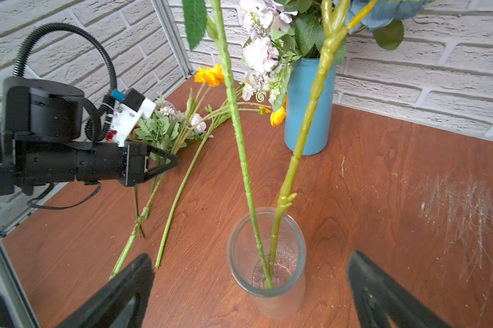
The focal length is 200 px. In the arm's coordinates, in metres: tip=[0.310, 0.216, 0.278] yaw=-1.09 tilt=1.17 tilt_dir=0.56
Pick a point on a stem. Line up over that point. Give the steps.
Stem: at (165, 232)
Spot straight below the gripper: (280, 306)
Error right in the image ≈ -0.215 m
Error up in the image ≈ 0.117 m
Image right, in the arm's axes = (cos(yaw), sin(yaw)) = (cos(-1.09), sin(-1.09)) = (0.462, -0.887)
Image up, in the arm's axes = (-sin(yaw), cos(yaw)) = (0.887, 0.462)
Move = error right × image right + error up × image up = -0.215 × (0.462, -0.887) + 0.117 × (0.887, 0.462) = (0.004, 0.245) m
Goal = tip + move = (0.310, 0.216) + (0.004, 0.245) = (0.314, 0.461) m
Distance to move = √(0.004² + 0.245²) = 0.245 m
Already lined up (within 0.02 m)? 0.245 ≥ 0.02, so no
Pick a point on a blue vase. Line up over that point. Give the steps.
Blue vase: at (303, 76)
Spot straight below the gripper: (280, 306)
Error right in the image ≈ 0.076 m
Error up in the image ≈ 0.268 m
Image right, in the arm's axes = (cos(yaw), sin(yaw)) = (cos(-1.09), sin(-1.09)) = (0.462, -0.887)
Image up, in the arm's axes = (-sin(yaw), cos(yaw)) = (0.887, 0.462)
Move = error right × image right + error up × image up = 0.076 × (0.462, -0.887) + 0.268 × (0.887, 0.462) = (0.273, 0.056) m
Goal = tip + move = (0.310, 0.216) + (0.273, 0.056) = (0.583, 0.272) m
Distance to move = √(0.273² + 0.056²) = 0.279 m
Already lined up (within 0.02 m)? 0.279 ≥ 0.02, so no
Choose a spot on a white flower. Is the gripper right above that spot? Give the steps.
White flower: at (259, 52)
Spot straight below the gripper: (280, 306)
Error right in the image ≈ 0.013 m (measured in the arm's xy plane; from this camera angle, the point appears left of the landing spot)
Error up in the image ≈ 0.224 m
Image right, in the arm's axes = (cos(yaw), sin(yaw)) = (cos(-1.09), sin(-1.09)) = (0.462, -0.887)
Image up, in the arm's axes = (-sin(yaw), cos(yaw)) = (0.887, 0.462)
Move = error right × image right + error up × image up = 0.013 × (0.462, -0.887) + 0.224 × (0.887, 0.462) = (0.205, 0.092) m
Goal = tip + move = (0.310, 0.216) + (0.205, 0.092) = (0.515, 0.308) m
Distance to move = √(0.205² + 0.092²) = 0.225 m
Lined up (within 0.02 m)? 0.225 ≥ 0.02, so no
